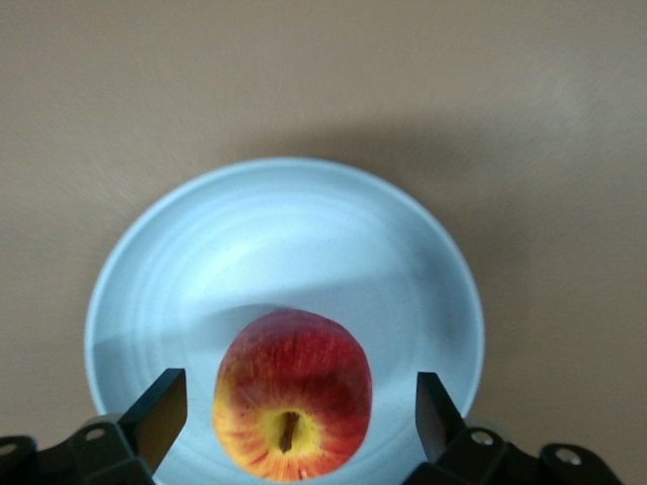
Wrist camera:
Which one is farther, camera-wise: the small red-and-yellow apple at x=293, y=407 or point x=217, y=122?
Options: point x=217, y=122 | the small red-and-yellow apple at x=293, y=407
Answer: point x=217, y=122
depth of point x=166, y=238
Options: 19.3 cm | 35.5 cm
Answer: 19.3 cm
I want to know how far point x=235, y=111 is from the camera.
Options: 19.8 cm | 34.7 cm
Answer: 19.8 cm
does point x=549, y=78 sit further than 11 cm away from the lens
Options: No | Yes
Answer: Yes
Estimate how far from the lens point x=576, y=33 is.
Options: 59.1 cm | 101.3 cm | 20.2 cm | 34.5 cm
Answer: 20.2 cm
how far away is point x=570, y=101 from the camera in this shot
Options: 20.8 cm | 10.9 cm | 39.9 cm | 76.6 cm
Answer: 20.8 cm
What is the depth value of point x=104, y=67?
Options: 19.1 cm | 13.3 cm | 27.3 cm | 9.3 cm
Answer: 19.1 cm
